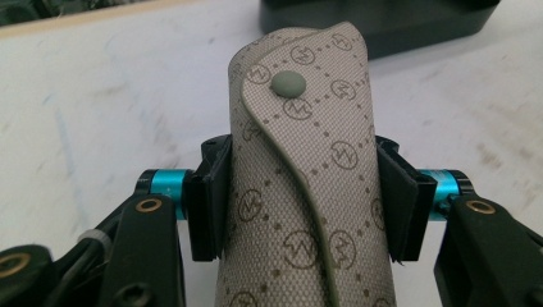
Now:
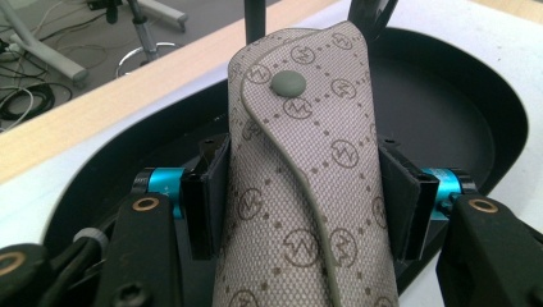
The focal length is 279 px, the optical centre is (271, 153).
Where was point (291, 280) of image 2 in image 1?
moved
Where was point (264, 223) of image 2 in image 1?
moved
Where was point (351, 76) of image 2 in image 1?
moved
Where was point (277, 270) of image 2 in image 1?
moved
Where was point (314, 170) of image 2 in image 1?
moved
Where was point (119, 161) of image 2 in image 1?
out of view
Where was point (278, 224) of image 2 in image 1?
moved
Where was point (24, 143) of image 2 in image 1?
out of view
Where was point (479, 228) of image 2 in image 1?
on the gripper
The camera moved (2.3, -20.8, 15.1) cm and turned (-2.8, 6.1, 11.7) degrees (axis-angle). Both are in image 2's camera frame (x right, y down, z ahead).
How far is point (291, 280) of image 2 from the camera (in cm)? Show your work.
Same point in image 1: it moved, so can't triangulate
Depth ≈ 7.2 cm
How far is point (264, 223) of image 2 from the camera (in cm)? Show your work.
Same point in image 1: it moved, so can't triangulate
Depth ≈ 8.0 cm
